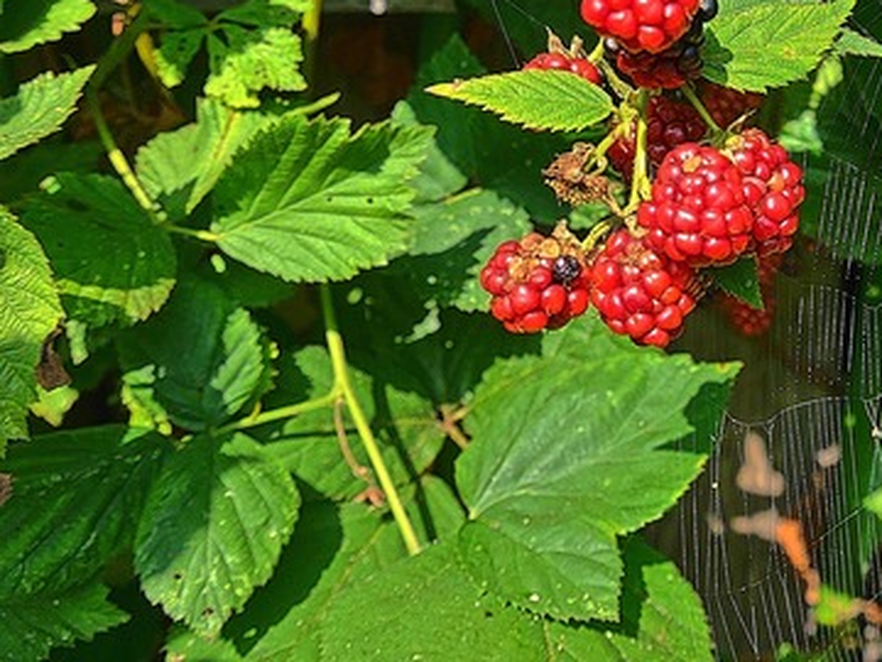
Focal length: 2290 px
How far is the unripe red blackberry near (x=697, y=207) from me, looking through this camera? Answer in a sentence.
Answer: The unripe red blackberry near (x=697, y=207) has a depth from the camera of 338 mm.
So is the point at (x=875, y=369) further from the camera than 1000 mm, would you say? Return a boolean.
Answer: False
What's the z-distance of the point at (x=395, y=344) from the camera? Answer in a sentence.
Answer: Seen from the camera, the point at (x=395, y=344) lies at a depth of 471 mm.
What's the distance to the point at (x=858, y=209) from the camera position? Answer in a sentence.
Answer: The point at (x=858, y=209) is at a depth of 487 mm.
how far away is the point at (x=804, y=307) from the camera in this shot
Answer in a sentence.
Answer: The camera is separated from the point at (x=804, y=307) by 523 mm.
